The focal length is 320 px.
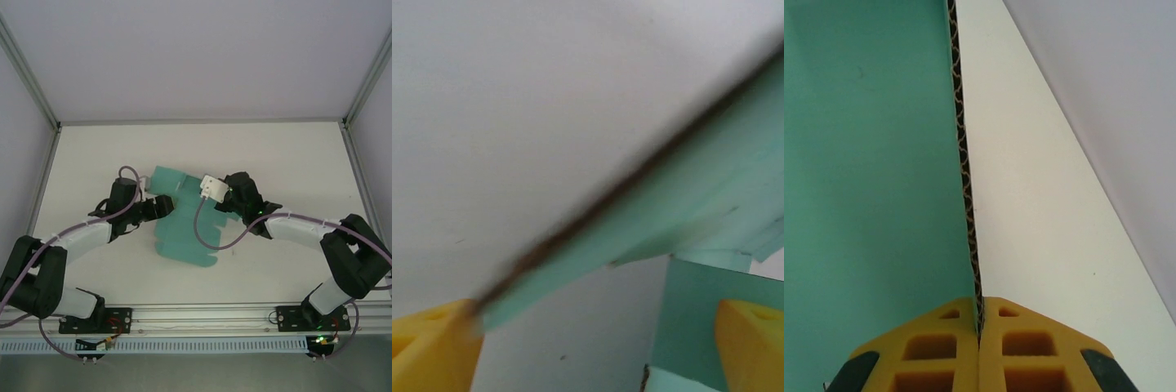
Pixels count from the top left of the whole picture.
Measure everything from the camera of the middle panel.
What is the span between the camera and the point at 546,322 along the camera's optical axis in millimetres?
160

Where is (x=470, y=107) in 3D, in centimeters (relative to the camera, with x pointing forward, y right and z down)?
(15.6, -5.7, -4.3)

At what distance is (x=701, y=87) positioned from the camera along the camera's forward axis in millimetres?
269

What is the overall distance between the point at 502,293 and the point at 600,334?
62mm

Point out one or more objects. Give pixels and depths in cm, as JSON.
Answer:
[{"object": "flat teal panel", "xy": [707, 326], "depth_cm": 9.5}]

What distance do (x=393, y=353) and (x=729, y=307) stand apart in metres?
0.08

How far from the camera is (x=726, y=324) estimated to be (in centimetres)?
8.7

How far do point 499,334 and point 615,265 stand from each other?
0.244ft

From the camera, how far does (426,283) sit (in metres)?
0.13

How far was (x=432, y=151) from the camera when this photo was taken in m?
0.14

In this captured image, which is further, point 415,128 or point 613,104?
point 613,104

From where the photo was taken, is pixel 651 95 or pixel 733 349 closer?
pixel 733 349

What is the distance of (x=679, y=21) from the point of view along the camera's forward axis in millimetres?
266

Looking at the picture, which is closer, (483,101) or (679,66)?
(483,101)

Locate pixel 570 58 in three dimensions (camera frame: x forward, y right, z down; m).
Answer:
(0.195, -0.011, -0.084)

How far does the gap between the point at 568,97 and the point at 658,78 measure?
0.283 feet

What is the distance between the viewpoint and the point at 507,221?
157 millimetres

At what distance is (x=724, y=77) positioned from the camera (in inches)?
11.56
